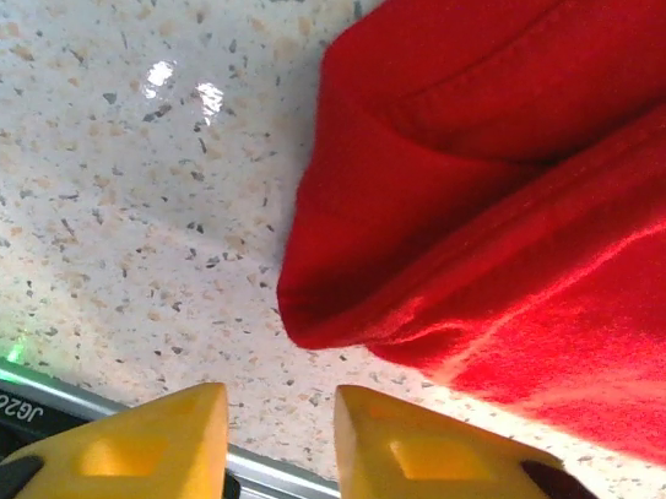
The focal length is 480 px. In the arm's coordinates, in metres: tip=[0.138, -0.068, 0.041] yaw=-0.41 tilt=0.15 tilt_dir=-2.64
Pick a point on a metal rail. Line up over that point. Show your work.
Metal rail: pixel (21, 379)
Spot straight below the gripper: (289, 330)
Gap right in the image ≈ -0.090 m
Gap up in the image ≈ -0.047 m
Image right, in the arm's axes = (cos(yaw), sin(yaw)) = (cos(-0.41), sin(-0.41)) = (0.917, -0.399)
Image up, in the arm's axes = (-sin(yaw), cos(yaw)) = (0.399, 0.917)
Move = gap right * image right + gap up * image up = -0.090 * (0.917, -0.399) + (-0.047) * (0.399, 0.917) = (-0.101, -0.007) m
Goal = tip + move = (0.138, -0.068) + (-0.101, -0.007) = (0.037, -0.075) m
Length of the move = sqrt((-0.101)^2 + (-0.007)^2) = 0.101 m
Already lined up (within 0.02 m)? 0.101 >= 0.02, so no
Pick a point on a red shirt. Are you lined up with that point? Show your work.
Red shirt: pixel (470, 186)
Spot straight below the gripper: (289, 330)
Gap right in the image ≈ 0.033 m
Gap up in the image ≈ 0.038 m
Image right, in the arm's axes = (cos(yaw), sin(yaw)) = (cos(-0.41), sin(-0.41)) = (0.917, -0.399)
Image up, in the arm's axes = (-sin(yaw), cos(yaw)) = (0.399, 0.917)
Move = gap right * image right + gap up * image up = 0.033 * (0.917, -0.399) + 0.038 * (0.399, 0.917) = (0.045, 0.022) m
Goal = tip + move = (0.138, -0.068) + (0.045, 0.022) = (0.183, -0.046) m
Length of the move = sqrt(0.045^2 + 0.022^2) = 0.050 m
Lined up (within 0.02 m)? 0.050 >= 0.02, so no
